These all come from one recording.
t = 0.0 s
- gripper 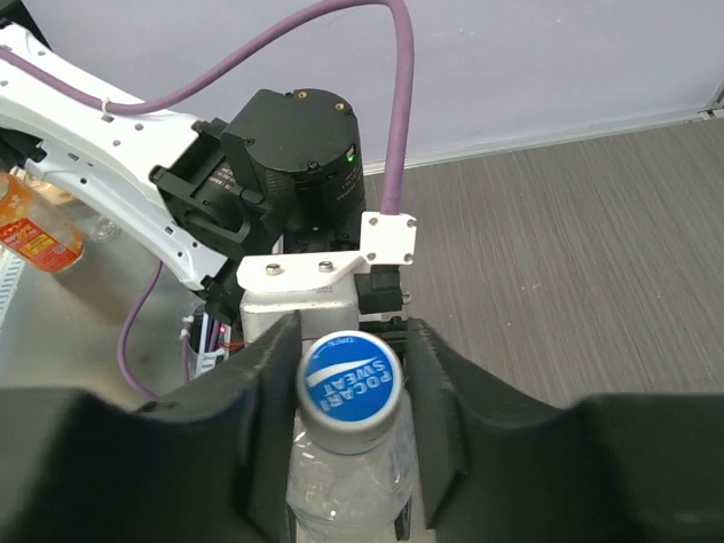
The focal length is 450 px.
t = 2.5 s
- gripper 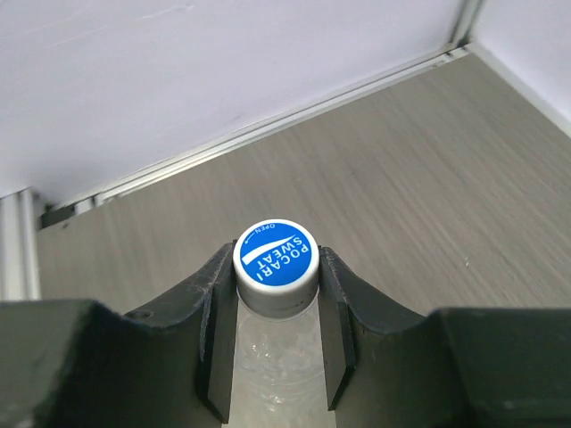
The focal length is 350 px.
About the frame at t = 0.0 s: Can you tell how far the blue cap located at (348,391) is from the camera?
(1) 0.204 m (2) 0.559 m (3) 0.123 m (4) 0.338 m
3
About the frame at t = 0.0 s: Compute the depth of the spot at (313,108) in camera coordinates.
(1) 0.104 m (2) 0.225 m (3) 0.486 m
2
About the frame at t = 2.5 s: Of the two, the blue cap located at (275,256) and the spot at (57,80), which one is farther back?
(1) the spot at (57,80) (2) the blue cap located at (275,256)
1
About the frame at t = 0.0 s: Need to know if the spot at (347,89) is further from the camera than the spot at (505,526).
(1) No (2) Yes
2
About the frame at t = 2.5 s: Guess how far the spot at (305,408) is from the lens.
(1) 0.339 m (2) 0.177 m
1
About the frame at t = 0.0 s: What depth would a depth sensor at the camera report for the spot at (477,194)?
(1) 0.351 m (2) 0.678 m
2
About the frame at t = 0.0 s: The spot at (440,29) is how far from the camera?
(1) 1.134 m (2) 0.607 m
2
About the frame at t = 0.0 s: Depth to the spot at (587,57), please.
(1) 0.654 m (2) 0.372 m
1
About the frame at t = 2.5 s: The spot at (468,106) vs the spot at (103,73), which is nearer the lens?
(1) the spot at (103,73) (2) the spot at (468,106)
1
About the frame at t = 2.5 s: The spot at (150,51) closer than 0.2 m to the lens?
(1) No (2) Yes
1
